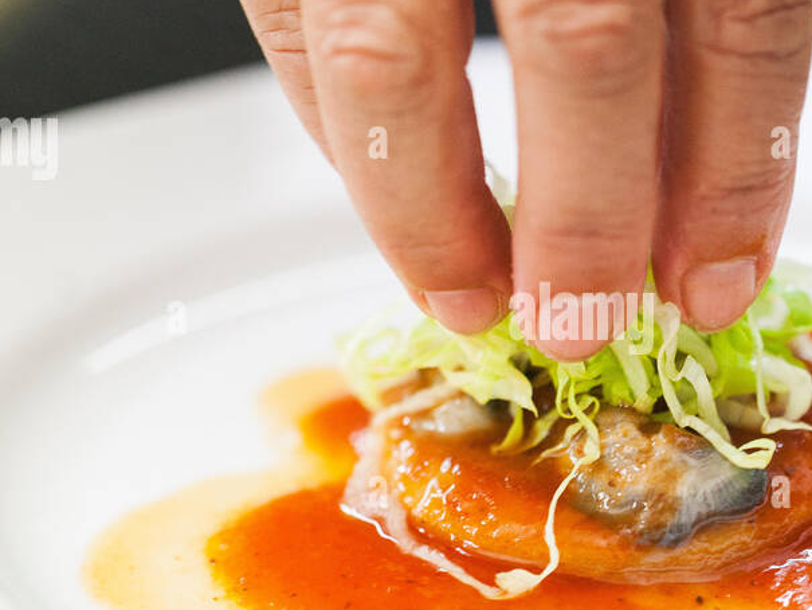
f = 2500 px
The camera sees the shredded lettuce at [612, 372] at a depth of 0.378 meters.
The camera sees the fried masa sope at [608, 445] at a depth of 0.375 meters.
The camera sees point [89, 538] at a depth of 0.366 meters.
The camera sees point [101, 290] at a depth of 0.418 meters.
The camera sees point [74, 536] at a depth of 0.366 meters.
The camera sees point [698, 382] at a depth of 0.377 meters.
